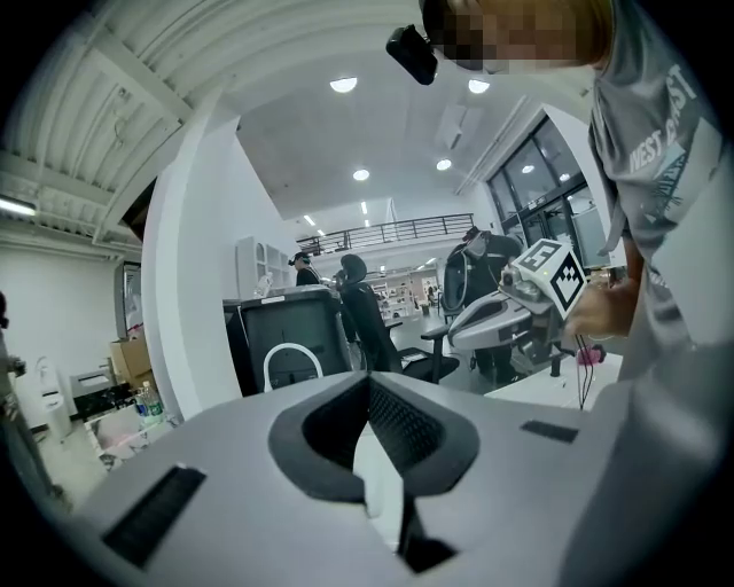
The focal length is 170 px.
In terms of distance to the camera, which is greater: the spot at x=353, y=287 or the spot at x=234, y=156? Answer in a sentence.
Looking at the spot at x=353, y=287 and the spot at x=234, y=156, the one further back is the spot at x=234, y=156.

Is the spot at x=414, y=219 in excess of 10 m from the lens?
Nope

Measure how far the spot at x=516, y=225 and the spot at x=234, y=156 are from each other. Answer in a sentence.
The distance from the spot at x=516, y=225 to the spot at x=234, y=156 is 7.50 m.

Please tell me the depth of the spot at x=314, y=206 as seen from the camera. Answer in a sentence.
The spot at x=314, y=206 has a depth from the camera of 5.96 m.

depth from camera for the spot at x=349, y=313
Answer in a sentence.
In camera coordinates, the spot at x=349, y=313 has a depth of 1.02 m.

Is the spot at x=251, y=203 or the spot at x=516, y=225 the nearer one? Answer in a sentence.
Looking at the spot at x=251, y=203 and the spot at x=516, y=225, the camera sits closer to the spot at x=251, y=203.

